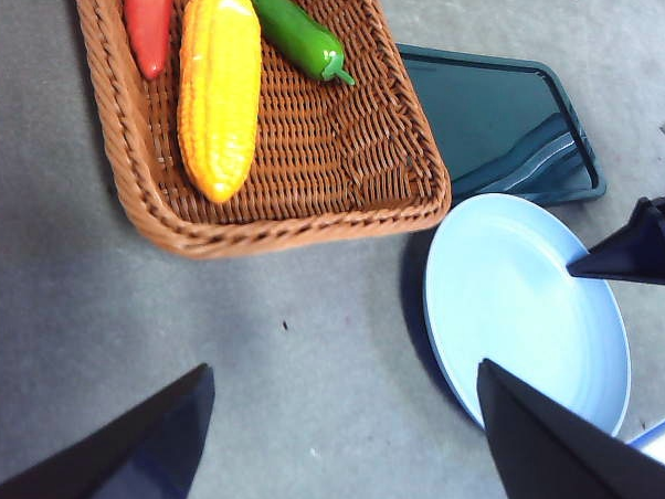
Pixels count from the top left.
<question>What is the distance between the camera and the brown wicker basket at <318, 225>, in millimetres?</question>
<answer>264 millimetres</answer>
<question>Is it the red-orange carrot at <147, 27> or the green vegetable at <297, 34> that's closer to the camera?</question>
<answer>the red-orange carrot</answer>
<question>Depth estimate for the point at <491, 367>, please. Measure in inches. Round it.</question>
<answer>4 inches</answer>
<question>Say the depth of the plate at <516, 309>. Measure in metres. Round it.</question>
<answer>0.40 metres</answer>
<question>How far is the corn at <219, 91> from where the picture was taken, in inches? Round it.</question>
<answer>11 inches</answer>
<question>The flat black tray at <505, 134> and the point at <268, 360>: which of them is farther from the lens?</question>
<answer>the flat black tray at <505, 134></answer>
